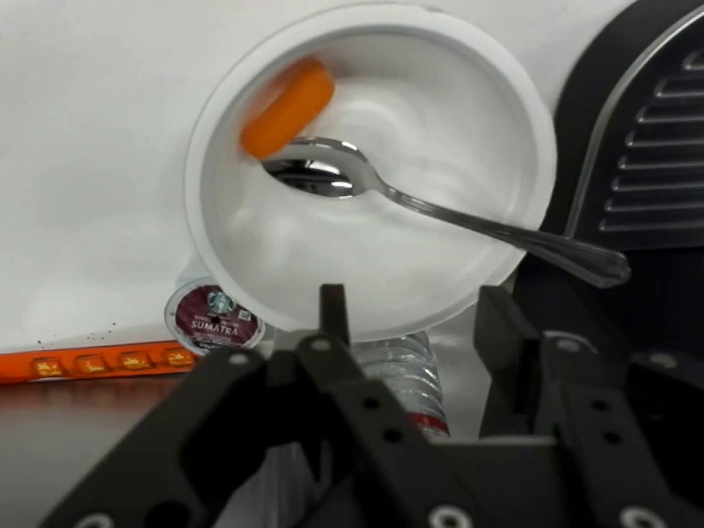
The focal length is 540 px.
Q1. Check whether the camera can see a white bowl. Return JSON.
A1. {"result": true}

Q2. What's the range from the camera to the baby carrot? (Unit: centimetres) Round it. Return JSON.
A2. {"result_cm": 24}

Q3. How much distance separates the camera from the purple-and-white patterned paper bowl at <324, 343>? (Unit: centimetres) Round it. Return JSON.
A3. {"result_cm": null}

